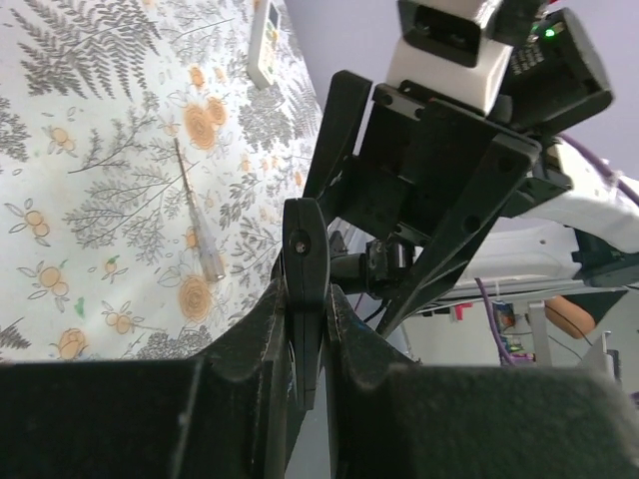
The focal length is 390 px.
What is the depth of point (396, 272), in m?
0.498
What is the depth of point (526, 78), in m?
0.228
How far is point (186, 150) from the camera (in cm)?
36.8
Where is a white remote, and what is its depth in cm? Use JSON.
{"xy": [265, 34], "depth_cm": 51.9}
